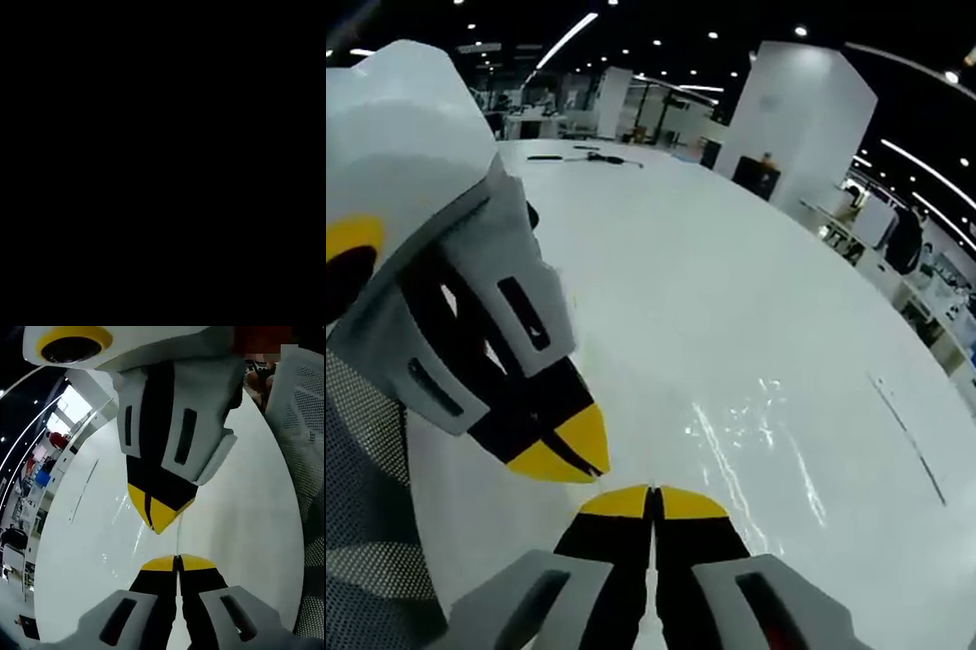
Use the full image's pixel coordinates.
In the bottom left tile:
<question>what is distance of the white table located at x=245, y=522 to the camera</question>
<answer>151 mm</answer>
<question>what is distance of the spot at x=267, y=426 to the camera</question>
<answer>194 mm</answer>
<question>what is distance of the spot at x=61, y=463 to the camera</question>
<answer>2080 mm</answer>
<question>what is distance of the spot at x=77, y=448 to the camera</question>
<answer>2901 mm</answer>
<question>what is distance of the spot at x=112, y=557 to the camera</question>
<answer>241 mm</answer>
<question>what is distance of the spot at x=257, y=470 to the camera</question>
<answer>173 mm</answer>
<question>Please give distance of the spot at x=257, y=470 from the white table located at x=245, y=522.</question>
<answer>79 mm</answer>
